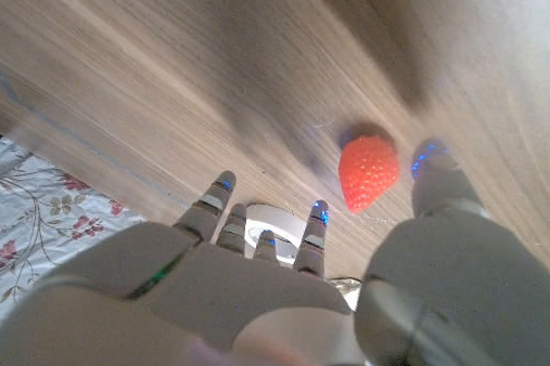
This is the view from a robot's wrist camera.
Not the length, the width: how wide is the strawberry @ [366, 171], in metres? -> 0.040
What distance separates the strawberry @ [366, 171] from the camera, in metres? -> 0.149
